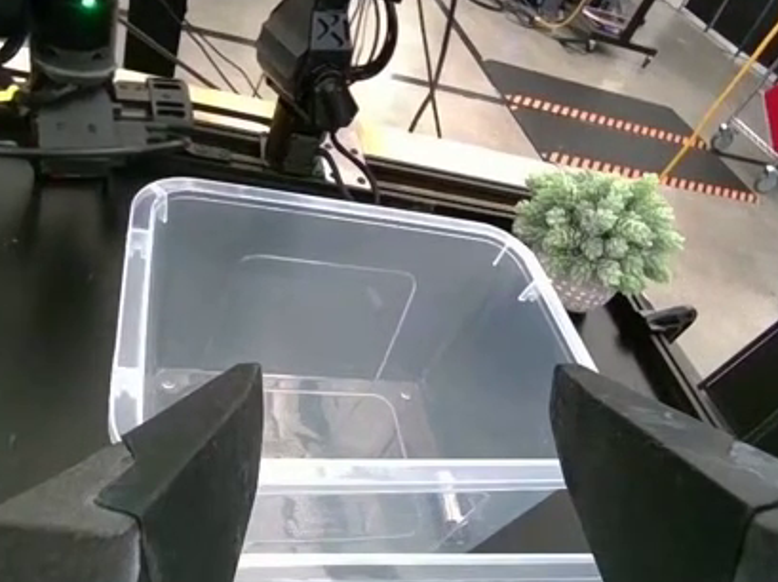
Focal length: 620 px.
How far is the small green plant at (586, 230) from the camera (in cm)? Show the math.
Real span ≈ 15.2 cm
Edges: (514, 226), (681, 236)
Span in the image = √((681 - 514)² + (236 - 226)²) = 167 px
Distance = focal length · real span / span in the image = 620 · 15.2 / 167 = 56.4 cm
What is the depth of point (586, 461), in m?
0.091
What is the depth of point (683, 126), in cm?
392.3
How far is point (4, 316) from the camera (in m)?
0.429
